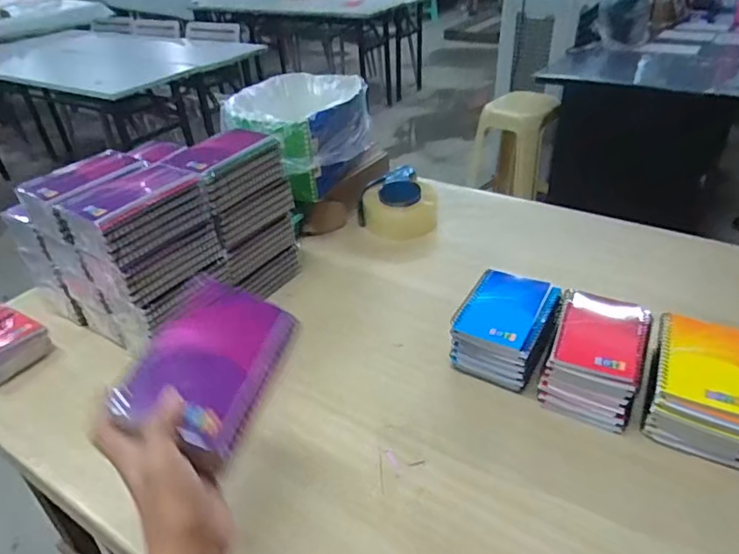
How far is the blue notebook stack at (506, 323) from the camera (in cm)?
65.1
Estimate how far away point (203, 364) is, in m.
0.39
